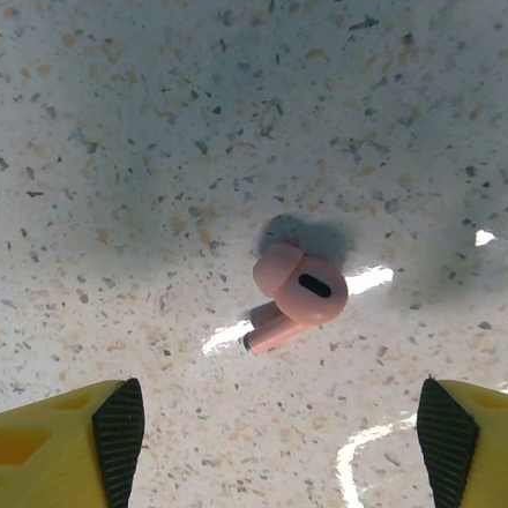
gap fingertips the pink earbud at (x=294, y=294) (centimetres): 2.4
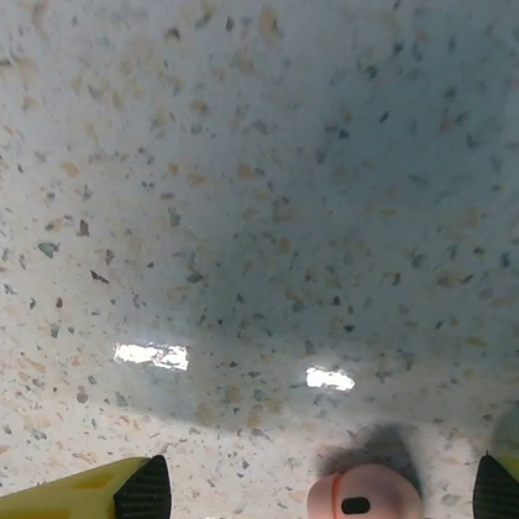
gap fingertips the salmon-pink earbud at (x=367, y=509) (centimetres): 1.0
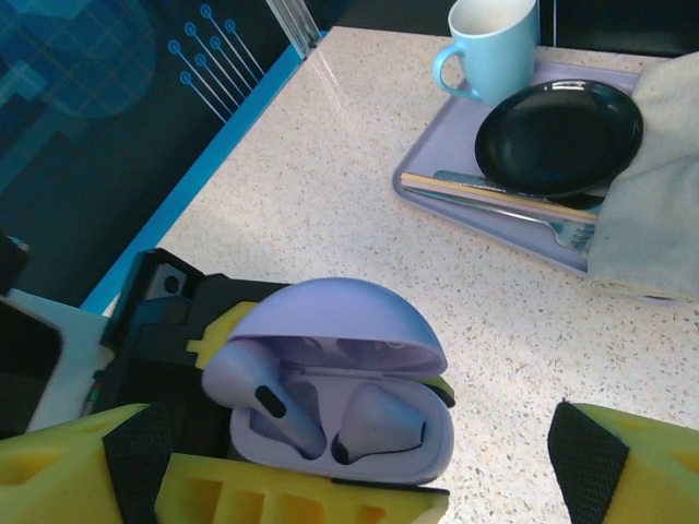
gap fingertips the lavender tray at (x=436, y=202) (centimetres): 39.2
